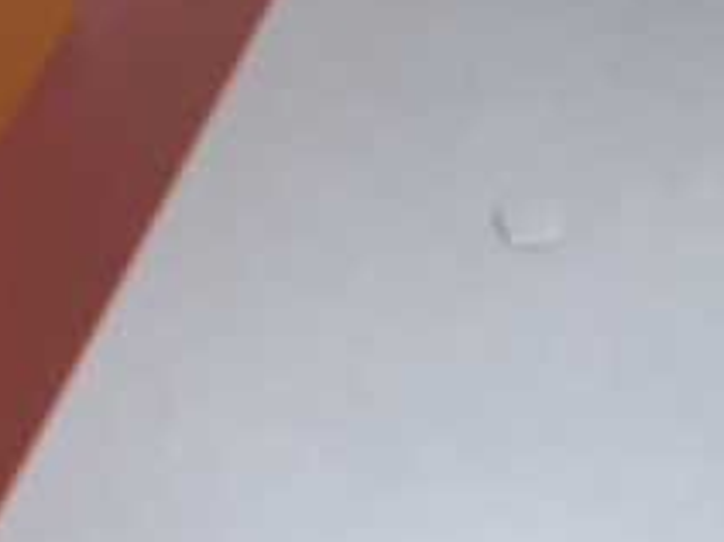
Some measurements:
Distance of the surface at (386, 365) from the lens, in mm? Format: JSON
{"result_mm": 374}
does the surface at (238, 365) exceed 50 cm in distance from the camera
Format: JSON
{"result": false}
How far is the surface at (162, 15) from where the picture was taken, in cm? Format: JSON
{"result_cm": 140.0}
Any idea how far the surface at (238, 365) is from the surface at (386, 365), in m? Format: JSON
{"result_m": 0.043}
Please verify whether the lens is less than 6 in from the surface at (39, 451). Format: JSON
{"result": false}
